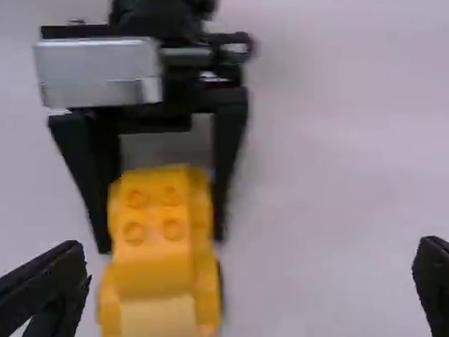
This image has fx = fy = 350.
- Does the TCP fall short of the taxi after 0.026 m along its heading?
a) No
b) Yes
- b
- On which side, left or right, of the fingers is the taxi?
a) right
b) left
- b
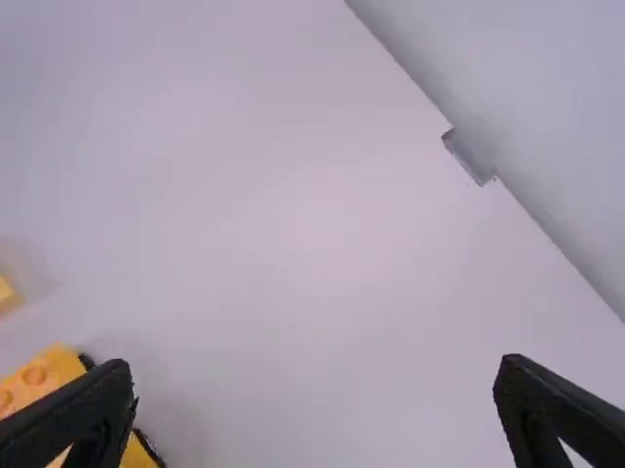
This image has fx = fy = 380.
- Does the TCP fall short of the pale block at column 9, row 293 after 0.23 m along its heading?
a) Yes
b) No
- b
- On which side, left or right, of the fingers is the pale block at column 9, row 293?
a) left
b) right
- a
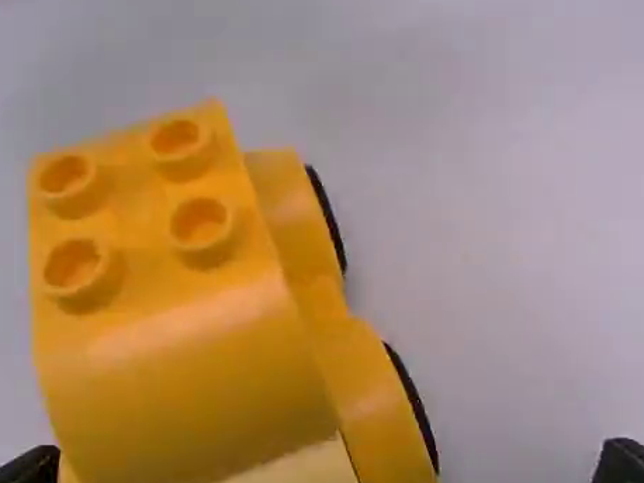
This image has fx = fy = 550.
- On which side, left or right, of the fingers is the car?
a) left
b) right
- a
